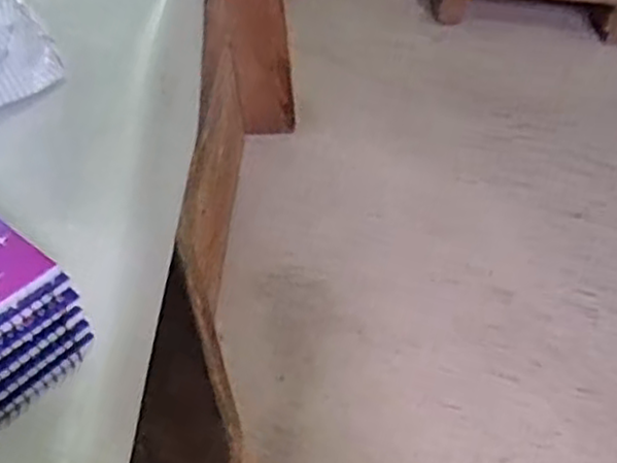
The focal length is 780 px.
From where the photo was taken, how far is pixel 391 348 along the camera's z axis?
4.904 feet

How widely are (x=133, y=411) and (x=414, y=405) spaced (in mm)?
1037

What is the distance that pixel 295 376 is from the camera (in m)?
1.421

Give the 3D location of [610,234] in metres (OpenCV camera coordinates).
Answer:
(0.635, 0.006, 1.816)

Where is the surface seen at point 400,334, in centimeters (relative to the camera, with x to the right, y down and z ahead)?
(16.5, 19.3, 151.8)

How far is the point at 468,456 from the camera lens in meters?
1.409

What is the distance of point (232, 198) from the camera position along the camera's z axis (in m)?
1.602

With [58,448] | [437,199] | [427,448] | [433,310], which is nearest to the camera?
[58,448]

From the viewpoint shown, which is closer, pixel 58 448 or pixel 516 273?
pixel 58 448

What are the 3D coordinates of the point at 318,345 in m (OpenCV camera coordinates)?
(0.014, 0.213, 1.474)

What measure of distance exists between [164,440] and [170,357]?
4.76 inches

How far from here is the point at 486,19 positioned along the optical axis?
2.381 metres

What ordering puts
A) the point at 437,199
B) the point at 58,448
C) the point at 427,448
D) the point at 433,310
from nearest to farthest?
the point at 58,448 < the point at 427,448 < the point at 433,310 < the point at 437,199

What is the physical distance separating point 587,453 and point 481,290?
1.187 feet

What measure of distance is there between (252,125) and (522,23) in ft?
3.189

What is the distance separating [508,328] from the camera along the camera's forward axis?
5.214 ft

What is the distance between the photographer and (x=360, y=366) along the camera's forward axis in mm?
1472

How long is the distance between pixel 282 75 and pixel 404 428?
2.809 ft

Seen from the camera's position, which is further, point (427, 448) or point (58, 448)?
point (427, 448)

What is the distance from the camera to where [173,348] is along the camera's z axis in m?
0.951

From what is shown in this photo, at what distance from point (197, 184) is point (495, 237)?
670 millimetres

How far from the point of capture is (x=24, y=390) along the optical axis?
384 mm

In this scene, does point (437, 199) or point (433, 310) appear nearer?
point (433, 310)
